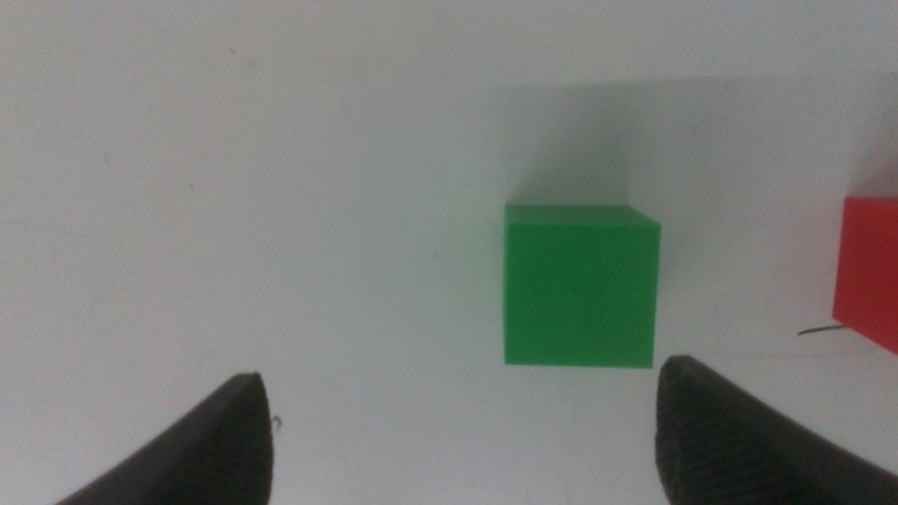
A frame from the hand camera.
How much farther forward along the gripper's axis is the red cube at (865, 309) than the fingertips?
=> 10.8 centimetres.
The green cube at (581, 250) is to the right of the end effector, true? Return a boolean.
=> True
Forward distance along the gripper's axis, fingertips to the green cube at (581, 250)?
=> 8.9 centimetres.
